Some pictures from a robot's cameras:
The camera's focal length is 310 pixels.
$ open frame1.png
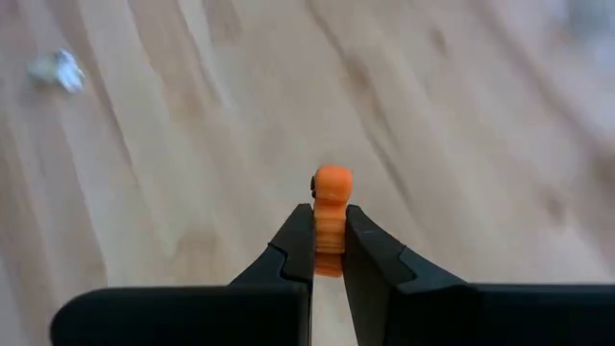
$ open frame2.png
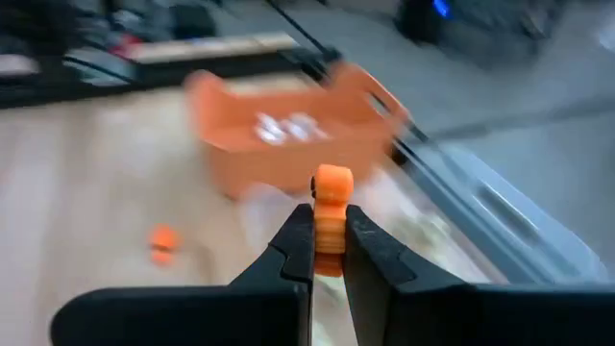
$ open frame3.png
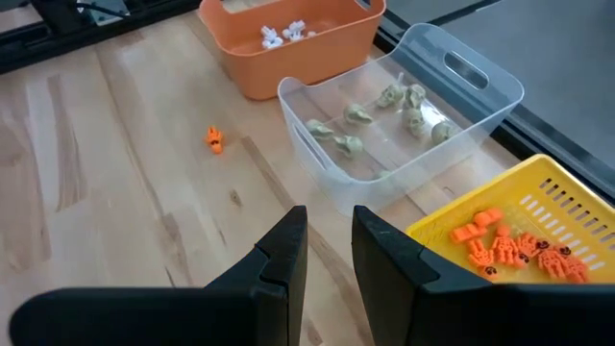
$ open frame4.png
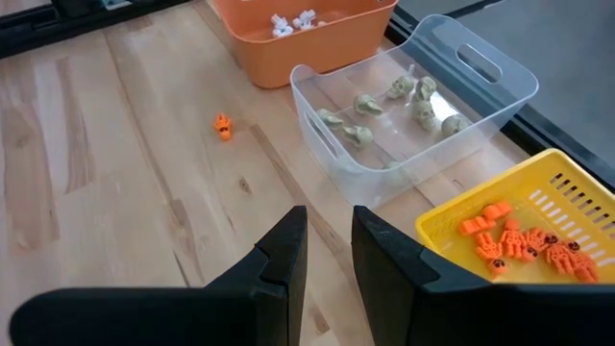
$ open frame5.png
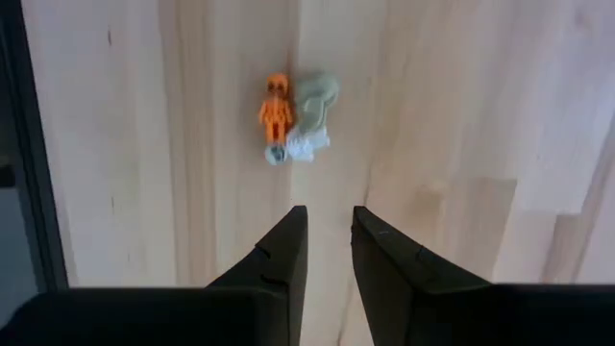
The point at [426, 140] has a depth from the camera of eighteen centimetres.
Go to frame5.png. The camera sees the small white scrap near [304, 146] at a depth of sixteen centimetres.
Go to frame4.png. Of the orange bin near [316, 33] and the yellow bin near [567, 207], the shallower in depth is the yellow bin.
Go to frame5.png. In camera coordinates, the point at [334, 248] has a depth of twenty centimetres.
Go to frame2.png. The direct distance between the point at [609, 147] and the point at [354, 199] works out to two hundred fifty-seven centimetres.
